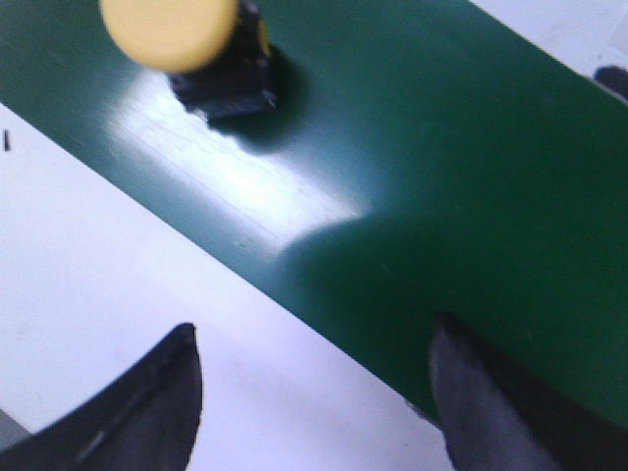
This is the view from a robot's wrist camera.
**Question:** How far is the yellow cap at pixel (167, 34) from the end effector fingertips? A rough figure will do.
**Answer:** 95 millimeters

